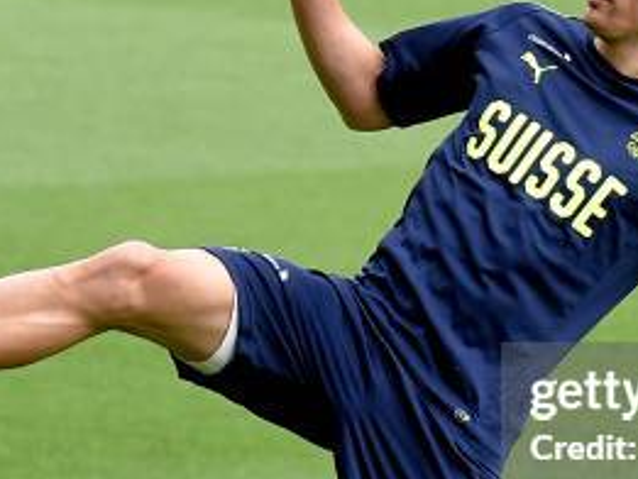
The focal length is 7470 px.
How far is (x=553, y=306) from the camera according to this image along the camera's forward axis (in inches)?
757

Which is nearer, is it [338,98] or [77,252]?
[338,98]

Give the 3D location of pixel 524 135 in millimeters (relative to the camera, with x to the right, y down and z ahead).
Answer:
(536, -271, 19513)

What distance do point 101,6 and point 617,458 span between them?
19.5 meters

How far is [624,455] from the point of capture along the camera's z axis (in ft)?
91.5

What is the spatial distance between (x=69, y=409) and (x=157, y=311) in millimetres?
10029

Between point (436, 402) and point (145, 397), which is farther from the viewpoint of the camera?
point (145, 397)

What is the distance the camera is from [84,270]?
18113mm

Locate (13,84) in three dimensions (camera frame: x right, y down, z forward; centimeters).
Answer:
(-170, -86, 4151)

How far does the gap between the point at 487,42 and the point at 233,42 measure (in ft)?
79.6

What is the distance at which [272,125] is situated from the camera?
3957cm

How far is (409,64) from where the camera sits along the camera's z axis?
805 inches

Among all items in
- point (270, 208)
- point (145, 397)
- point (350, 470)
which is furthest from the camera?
point (270, 208)

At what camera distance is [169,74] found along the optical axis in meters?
42.4

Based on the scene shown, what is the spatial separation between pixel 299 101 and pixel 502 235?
21.8 m

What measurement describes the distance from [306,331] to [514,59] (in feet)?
4.09

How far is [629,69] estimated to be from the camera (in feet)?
65.0

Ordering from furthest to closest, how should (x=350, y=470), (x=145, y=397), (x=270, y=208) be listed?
(x=270, y=208) → (x=145, y=397) → (x=350, y=470)

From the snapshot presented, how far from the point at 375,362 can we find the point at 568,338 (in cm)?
52

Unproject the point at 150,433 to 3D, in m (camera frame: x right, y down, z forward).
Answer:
(-0.63, 0.72, 27.83)

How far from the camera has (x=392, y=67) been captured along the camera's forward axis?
2052 centimetres

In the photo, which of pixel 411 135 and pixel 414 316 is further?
pixel 411 135

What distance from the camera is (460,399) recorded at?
19169 millimetres
